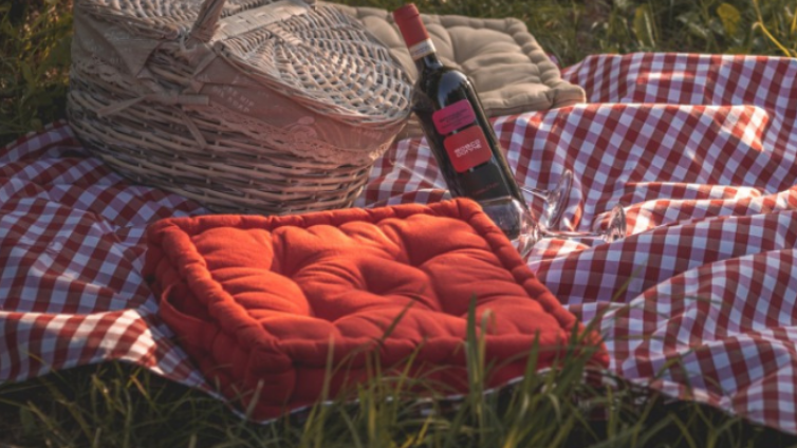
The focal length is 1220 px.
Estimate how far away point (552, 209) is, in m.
2.715
